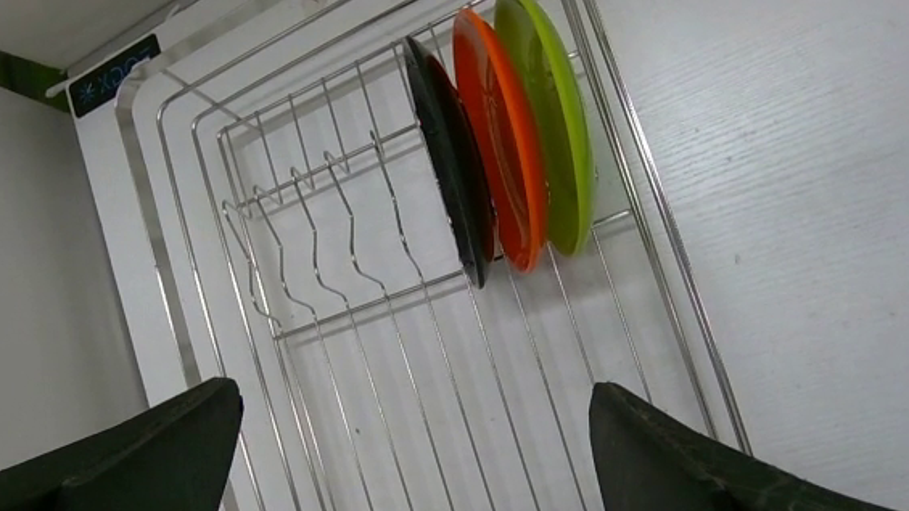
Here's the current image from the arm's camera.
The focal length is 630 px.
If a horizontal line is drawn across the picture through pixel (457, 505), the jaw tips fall above it.
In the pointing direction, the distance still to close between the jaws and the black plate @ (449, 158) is 175 mm.
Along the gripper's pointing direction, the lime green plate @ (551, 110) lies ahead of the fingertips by 187 mm.
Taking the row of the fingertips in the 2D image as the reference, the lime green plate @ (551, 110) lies above it.
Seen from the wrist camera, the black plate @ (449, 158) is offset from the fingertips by 12 mm right.
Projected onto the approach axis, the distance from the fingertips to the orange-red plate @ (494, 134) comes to 211 mm.
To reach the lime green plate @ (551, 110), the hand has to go right.
